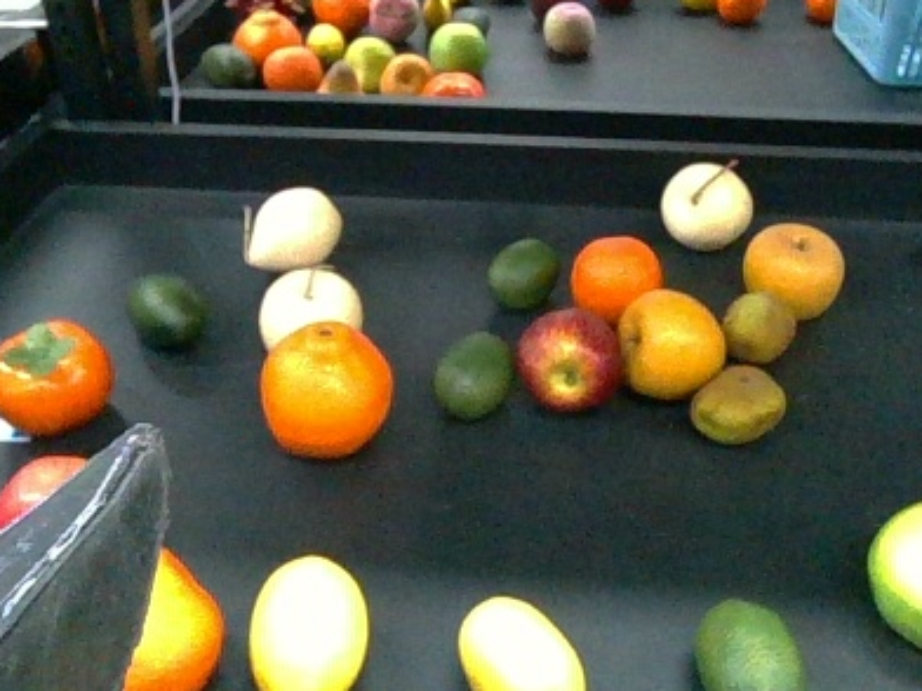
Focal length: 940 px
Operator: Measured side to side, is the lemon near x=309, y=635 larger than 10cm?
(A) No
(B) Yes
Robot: A
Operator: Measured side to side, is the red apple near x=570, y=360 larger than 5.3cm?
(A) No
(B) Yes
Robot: B
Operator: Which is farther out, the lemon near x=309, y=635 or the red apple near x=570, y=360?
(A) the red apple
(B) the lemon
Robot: A
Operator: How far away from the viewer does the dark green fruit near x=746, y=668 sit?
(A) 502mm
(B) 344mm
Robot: A
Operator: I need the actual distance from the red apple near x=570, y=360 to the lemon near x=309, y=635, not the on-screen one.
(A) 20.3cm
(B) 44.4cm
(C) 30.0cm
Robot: C
